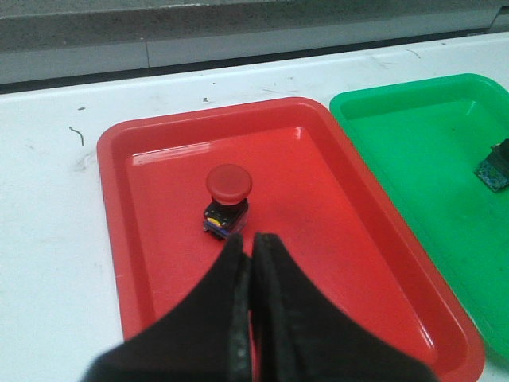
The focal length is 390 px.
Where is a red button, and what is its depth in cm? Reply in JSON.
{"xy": [228, 182], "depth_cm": 32.0}
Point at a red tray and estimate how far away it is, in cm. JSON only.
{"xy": [316, 196], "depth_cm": 41.2}
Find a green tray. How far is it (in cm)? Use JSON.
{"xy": [423, 134], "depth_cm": 49.7}
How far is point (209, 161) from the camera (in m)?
0.43
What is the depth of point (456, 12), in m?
0.63
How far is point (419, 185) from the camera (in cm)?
44.0
